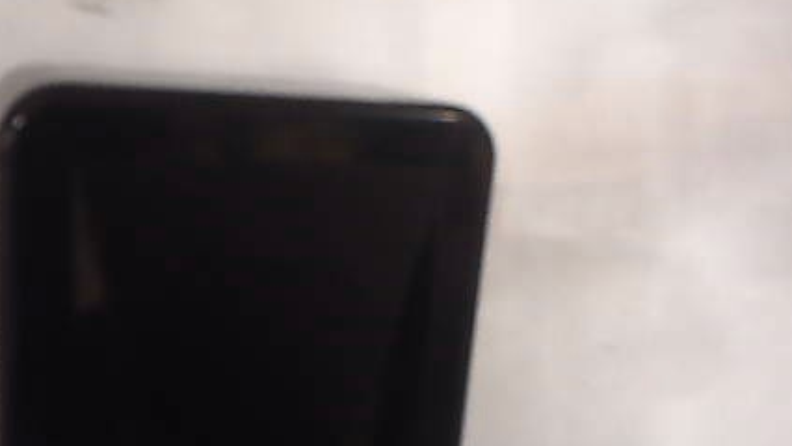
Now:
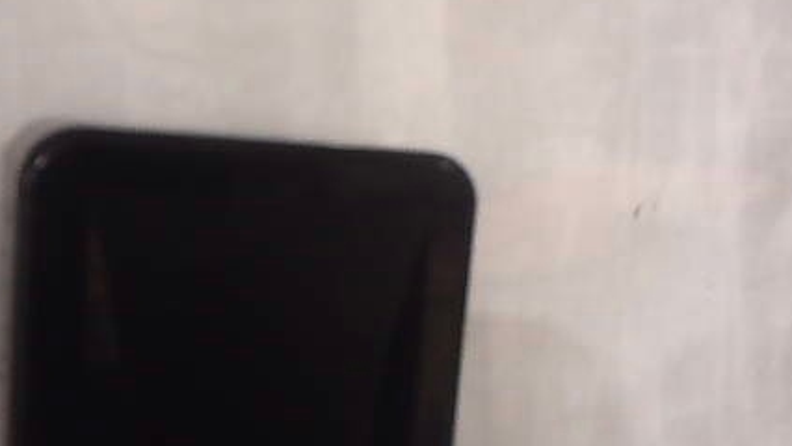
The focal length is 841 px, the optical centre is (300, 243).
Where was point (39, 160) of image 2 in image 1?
moved
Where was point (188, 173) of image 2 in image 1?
moved
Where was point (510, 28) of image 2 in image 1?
out of view
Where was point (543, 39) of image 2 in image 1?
out of view
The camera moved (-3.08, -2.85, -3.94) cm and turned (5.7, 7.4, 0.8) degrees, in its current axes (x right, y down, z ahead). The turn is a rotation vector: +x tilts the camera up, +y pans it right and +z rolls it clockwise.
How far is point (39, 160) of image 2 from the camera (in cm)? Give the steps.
Match in image 1: it moved, so can't triangulate
Estimated depth: about 9.5 cm
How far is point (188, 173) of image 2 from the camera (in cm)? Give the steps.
Match in image 1: it moved, so can't triangulate
Estimated depth: about 10.0 cm
